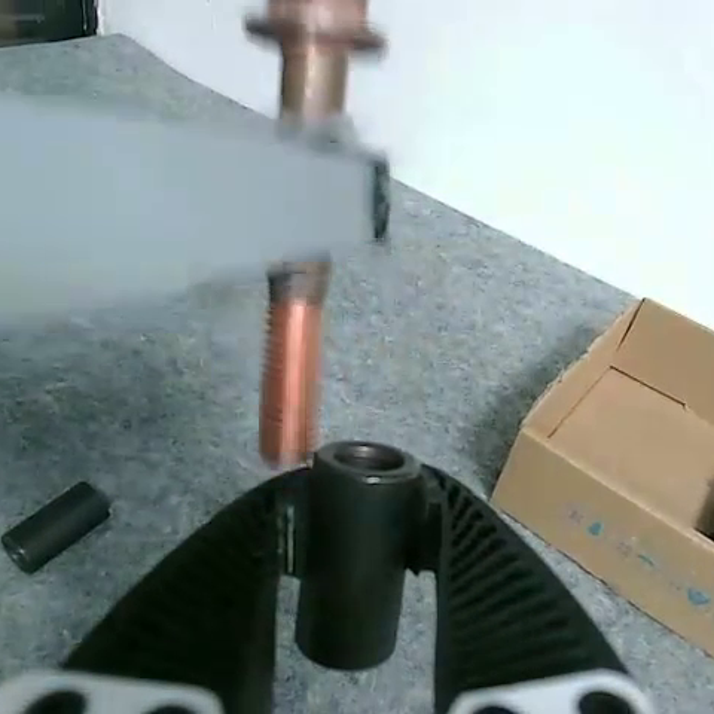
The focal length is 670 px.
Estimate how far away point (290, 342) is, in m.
0.100
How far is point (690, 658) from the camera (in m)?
0.264
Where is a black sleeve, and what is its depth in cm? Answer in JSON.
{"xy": [353, 573], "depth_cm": 11.7}
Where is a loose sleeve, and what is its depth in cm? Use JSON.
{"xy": [55, 525], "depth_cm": 24.4}
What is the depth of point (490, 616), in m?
0.090
